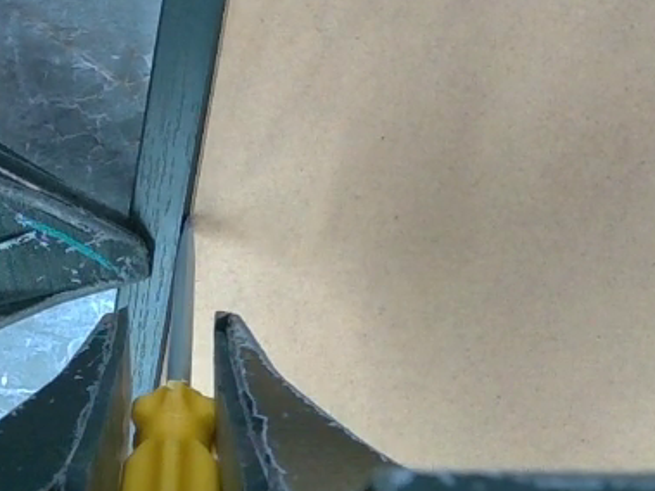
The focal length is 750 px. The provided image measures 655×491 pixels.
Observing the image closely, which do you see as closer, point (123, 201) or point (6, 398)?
point (123, 201)

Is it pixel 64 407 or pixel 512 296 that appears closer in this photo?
pixel 64 407

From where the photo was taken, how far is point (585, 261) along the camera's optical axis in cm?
21.1

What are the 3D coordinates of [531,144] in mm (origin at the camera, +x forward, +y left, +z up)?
(208, -51, 26)

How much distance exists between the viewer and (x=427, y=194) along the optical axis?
0.215 m

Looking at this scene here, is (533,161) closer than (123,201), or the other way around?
(533,161)

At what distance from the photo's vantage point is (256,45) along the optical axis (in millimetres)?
216

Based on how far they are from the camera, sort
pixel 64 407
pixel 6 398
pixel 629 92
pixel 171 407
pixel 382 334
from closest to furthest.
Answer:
1. pixel 64 407
2. pixel 171 407
3. pixel 629 92
4. pixel 382 334
5. pixel 6 398

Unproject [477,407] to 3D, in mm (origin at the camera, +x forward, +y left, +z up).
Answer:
(222, -41, -45)

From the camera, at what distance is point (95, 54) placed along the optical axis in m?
0.245

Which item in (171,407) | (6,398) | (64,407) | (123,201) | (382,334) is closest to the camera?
(64,407)

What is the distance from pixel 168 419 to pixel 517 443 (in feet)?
0.438

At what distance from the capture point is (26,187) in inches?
7.70

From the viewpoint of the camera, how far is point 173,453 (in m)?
0.108

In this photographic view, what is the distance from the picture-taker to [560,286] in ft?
0.698

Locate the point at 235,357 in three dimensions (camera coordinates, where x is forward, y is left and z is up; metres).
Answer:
(0.114, 0.014, -0.017)

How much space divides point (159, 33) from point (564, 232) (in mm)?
125

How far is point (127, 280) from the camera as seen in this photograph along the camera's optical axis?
0.720 feet

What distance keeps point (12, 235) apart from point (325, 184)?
0.297 ft

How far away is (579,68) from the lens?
20.3cm

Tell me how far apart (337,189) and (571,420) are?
0.291ft

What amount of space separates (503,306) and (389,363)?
0.035 meters

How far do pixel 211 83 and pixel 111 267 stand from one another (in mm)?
62
